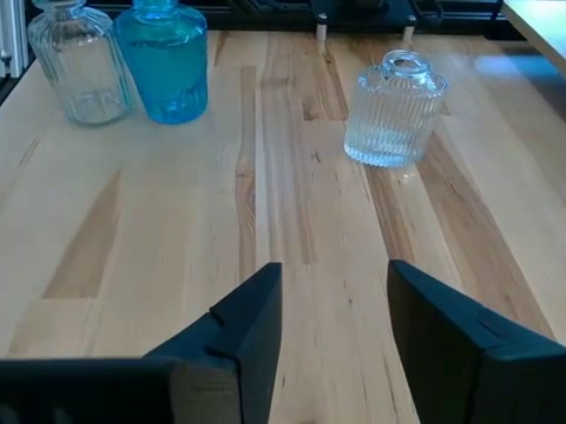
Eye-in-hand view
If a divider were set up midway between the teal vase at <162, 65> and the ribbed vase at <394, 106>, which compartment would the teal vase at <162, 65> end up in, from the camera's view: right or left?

left

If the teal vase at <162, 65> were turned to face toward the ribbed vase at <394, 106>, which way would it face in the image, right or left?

right

